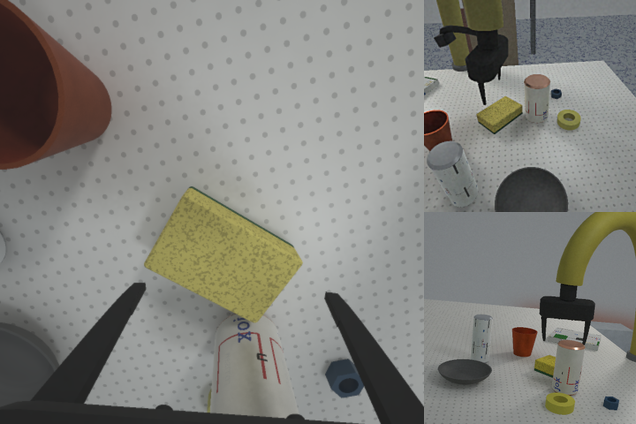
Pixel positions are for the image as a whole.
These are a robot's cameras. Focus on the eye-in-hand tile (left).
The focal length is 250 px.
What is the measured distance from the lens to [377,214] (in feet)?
0.688

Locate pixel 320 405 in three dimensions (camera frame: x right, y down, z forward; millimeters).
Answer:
(128, 227, 281)

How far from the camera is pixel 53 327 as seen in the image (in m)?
0.268

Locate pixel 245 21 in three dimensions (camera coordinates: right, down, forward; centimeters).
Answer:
(2.5, -13.8, 17.6)

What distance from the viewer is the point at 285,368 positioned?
199 mm

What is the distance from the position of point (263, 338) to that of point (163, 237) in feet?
0.410

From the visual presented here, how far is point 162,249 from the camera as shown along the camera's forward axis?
197mm

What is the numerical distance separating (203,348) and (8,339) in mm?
203

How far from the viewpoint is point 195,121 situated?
0.651ft

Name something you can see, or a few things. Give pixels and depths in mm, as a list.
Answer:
- nut [341,373]: 246 mm
- can [250,370]: 182 mm
- cup [14,88]: 180 mm
- sponge [223,256]: 196 mm

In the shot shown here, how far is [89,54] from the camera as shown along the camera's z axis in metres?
0.190

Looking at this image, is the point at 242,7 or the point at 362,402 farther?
the point at 362,402

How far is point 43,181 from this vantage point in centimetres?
22.2

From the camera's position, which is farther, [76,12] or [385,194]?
[385,194]

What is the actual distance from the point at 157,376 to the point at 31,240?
194mm

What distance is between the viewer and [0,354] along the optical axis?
27.8 centimetres

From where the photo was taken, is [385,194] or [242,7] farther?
[385,194]

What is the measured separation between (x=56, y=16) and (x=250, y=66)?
14.3 cm
